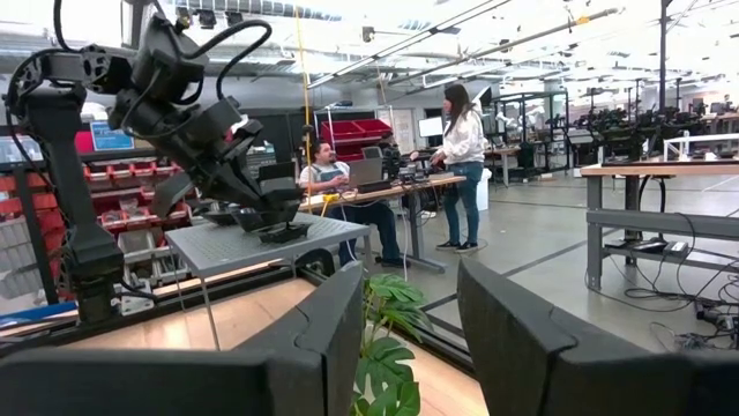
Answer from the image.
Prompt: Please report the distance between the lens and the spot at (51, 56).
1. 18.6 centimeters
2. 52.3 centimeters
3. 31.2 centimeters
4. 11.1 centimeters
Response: 2

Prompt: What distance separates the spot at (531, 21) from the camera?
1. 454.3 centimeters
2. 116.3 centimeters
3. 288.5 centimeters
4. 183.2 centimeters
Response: 1

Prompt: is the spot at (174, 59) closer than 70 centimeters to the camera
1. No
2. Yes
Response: 2

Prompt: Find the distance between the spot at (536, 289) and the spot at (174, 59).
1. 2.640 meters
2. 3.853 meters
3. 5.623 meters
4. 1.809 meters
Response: 1

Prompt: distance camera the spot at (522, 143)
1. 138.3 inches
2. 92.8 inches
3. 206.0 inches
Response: 3

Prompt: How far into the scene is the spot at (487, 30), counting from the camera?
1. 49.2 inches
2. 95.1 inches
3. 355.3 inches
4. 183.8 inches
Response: 4

